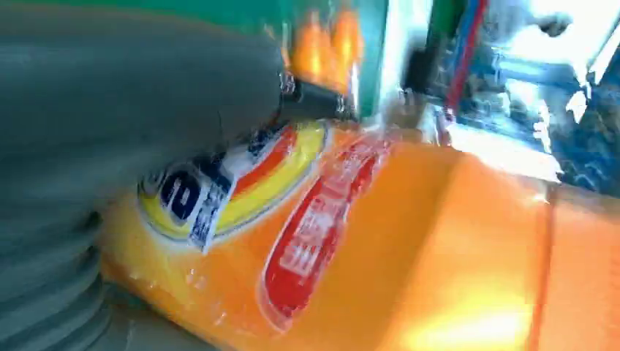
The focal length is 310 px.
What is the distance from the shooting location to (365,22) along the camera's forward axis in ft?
2.195

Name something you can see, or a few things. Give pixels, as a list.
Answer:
- held bottle (306,240)
